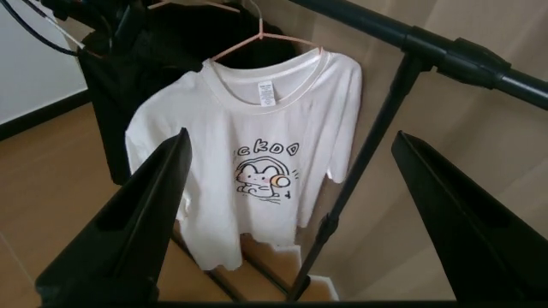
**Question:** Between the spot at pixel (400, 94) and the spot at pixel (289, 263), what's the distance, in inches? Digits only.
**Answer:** 44.5

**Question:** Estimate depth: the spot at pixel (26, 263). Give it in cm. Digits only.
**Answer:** 105.3

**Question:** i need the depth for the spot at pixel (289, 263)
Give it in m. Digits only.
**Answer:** 1.270

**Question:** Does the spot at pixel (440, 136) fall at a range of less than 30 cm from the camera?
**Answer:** No

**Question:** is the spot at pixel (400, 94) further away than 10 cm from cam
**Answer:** Yes

